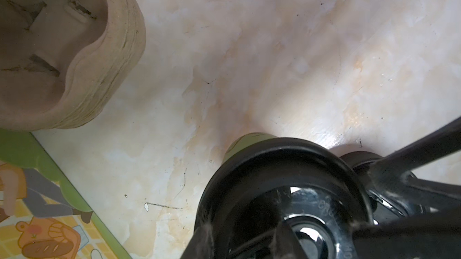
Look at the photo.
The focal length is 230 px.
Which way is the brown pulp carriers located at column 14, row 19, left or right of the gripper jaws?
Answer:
Left
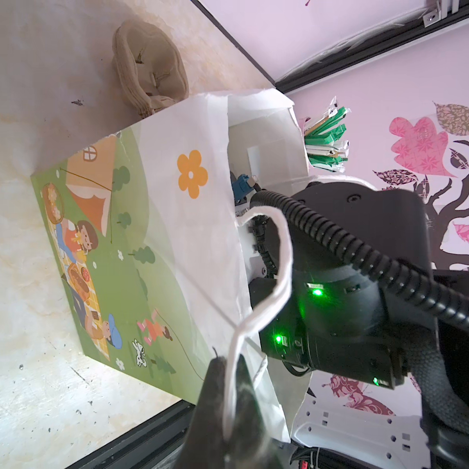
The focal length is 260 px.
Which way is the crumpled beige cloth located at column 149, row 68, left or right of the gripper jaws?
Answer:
Left
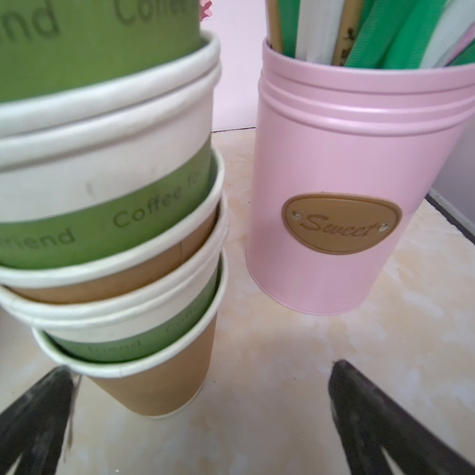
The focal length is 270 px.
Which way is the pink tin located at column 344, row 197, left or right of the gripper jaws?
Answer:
Right
